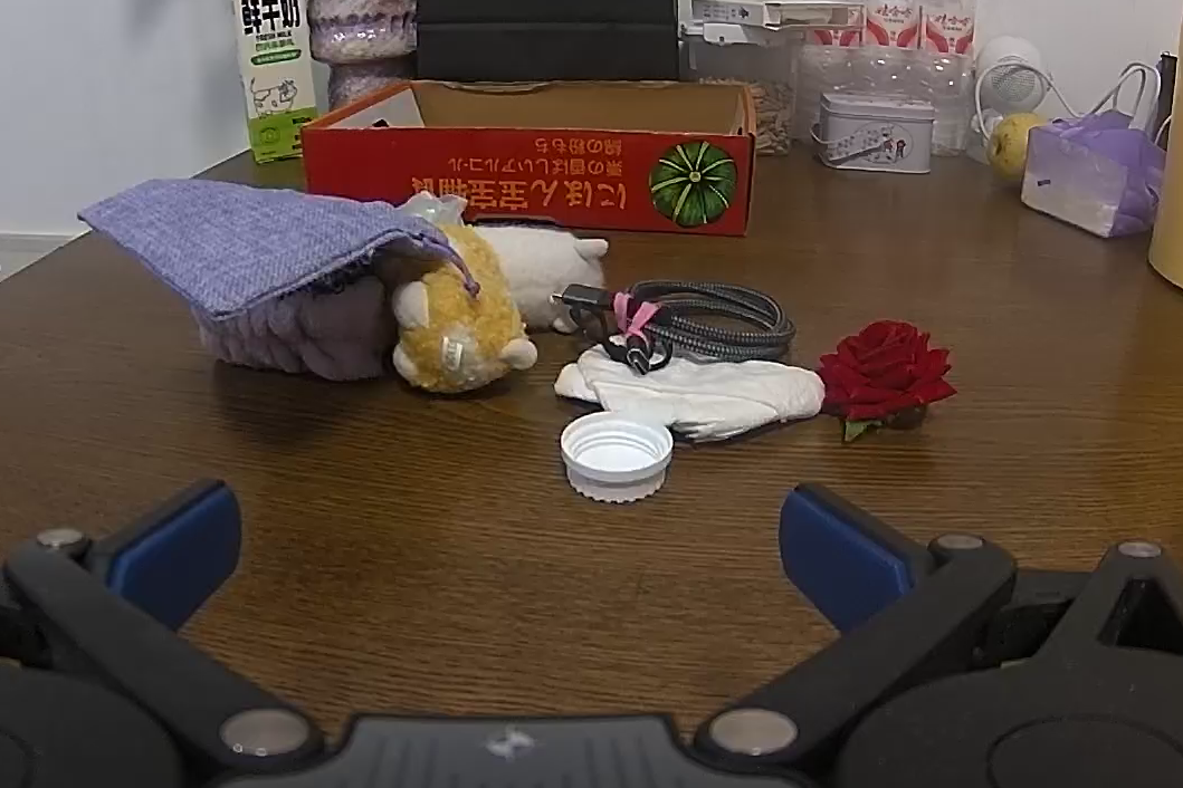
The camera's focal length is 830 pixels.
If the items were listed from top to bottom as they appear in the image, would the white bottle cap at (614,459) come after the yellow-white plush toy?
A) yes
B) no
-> A
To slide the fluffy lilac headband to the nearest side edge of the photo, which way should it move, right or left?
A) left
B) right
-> A
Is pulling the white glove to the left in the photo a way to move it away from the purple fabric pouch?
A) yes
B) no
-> B
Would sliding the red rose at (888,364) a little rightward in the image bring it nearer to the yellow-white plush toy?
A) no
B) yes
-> A
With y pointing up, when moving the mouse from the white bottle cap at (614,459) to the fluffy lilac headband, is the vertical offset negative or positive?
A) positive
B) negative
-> A
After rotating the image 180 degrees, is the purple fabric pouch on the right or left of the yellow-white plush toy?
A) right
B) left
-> A
